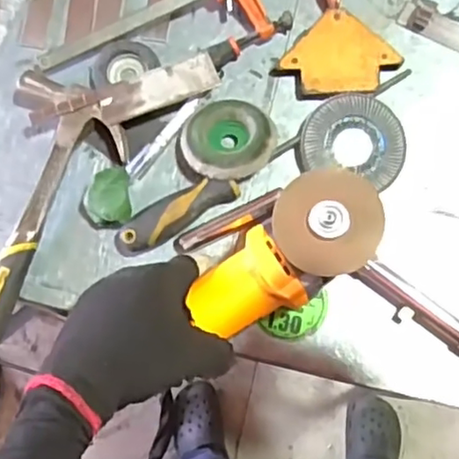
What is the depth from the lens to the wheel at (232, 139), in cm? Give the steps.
Edge pixels: (178, 140), (276, 140)
Actual size across the line of sight ≈ 8.8 cm
Size in pixels = 276 - 178 = 98 px
Focal length ≈ 630 px
Depth = focal length * actual size / size in pixels = 630 * 8.8 / 98 = 56.6 cm
